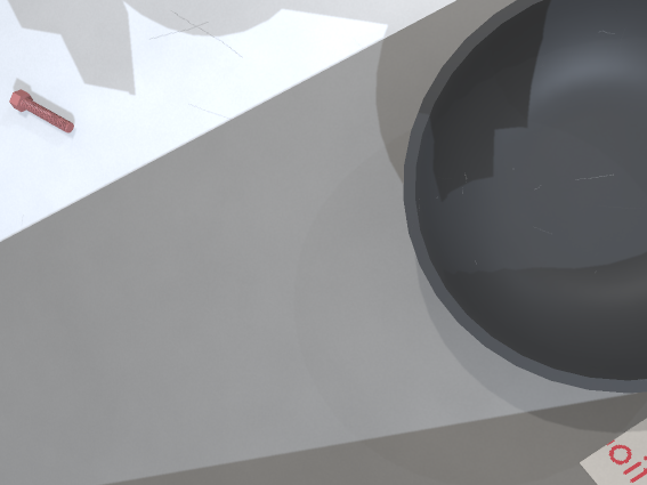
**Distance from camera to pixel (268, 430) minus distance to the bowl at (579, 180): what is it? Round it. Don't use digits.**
one inch

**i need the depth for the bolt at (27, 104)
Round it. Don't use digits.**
nine inches

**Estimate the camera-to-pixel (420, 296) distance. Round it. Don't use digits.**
eight inches

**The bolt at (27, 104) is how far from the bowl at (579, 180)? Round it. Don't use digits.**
seven inches

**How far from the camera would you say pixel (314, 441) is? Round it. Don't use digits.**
eight inches

